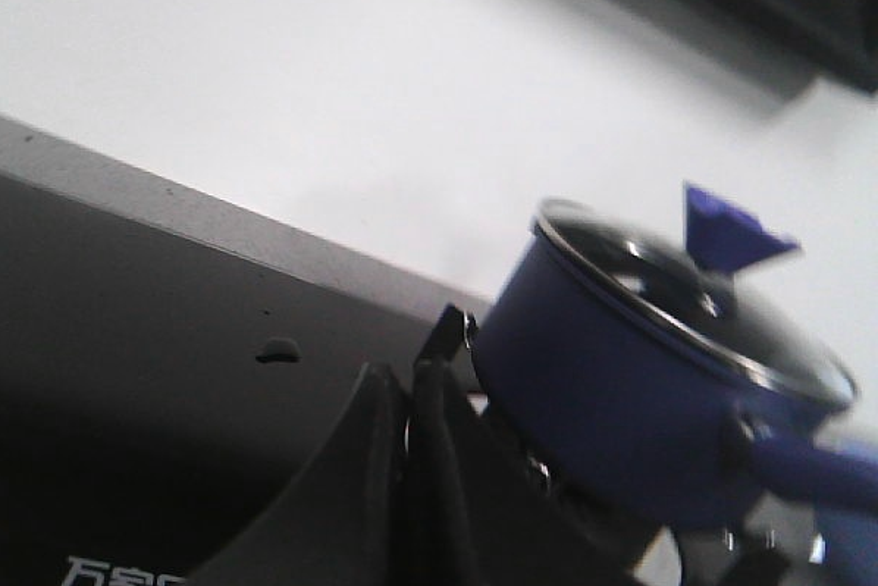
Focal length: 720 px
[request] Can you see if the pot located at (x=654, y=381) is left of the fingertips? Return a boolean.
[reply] false
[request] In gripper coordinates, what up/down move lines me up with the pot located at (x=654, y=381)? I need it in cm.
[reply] 9.7cm down
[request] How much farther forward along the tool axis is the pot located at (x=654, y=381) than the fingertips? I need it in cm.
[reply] around 15.3cm
